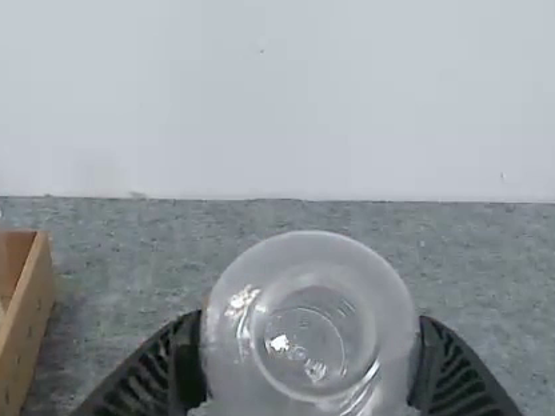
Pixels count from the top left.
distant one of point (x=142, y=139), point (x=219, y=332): point (x=142, y=139)
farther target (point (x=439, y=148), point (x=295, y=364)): point (x=439, y=148)
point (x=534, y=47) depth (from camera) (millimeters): 484
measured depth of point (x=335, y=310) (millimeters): 116
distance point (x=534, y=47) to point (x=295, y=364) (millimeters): 455
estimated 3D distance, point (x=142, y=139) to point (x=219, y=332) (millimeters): 421
